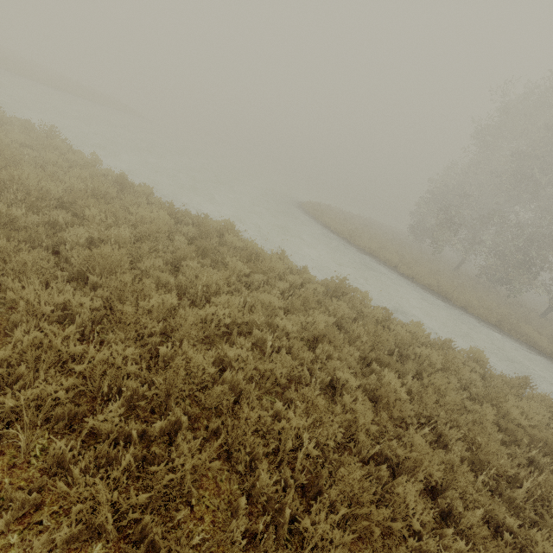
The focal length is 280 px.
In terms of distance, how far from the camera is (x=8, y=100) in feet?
51.1

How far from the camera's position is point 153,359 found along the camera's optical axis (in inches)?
149

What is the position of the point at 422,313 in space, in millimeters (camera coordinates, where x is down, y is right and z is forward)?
(1603, 6393, 12070)

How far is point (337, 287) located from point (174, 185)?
10411 millimetres

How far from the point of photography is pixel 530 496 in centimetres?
436

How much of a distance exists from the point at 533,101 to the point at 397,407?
94.1ft

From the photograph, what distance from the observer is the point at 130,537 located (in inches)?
90.7

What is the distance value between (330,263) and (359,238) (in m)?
7.17

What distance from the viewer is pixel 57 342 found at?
9.47ft

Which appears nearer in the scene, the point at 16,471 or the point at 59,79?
the point at 16,471

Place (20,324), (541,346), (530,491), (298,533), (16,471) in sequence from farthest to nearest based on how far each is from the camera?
(541,346) > (530,491) > (20,324) > (298,533) > (16,471)

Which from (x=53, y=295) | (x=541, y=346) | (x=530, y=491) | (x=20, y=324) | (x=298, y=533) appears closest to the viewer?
(x=298, y=533)

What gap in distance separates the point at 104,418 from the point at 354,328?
16.2 feet

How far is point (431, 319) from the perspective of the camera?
11797mm

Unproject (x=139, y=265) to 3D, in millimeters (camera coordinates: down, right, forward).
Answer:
(-203, -2577, 5203)

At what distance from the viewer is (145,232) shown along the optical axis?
22.1 feet

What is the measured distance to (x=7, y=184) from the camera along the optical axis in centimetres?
563

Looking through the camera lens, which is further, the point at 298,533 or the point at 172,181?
the point at 172,181

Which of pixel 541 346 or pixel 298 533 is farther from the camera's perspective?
pixel 541 346

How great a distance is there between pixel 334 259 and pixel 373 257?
5.20 metres

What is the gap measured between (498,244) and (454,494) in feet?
81.5

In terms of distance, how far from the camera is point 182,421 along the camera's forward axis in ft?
10.2
